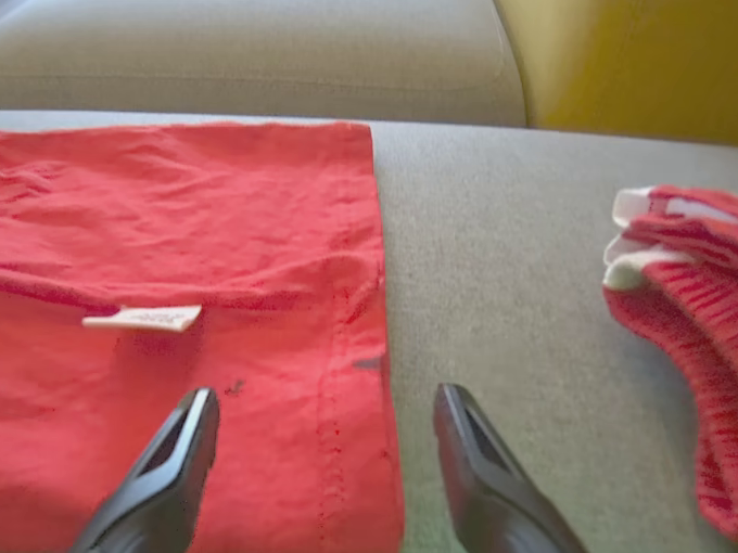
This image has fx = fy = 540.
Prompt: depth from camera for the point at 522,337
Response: Around 176 millimeters

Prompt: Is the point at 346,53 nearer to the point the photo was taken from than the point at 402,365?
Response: Nope

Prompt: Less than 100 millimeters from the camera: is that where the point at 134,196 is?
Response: Nope

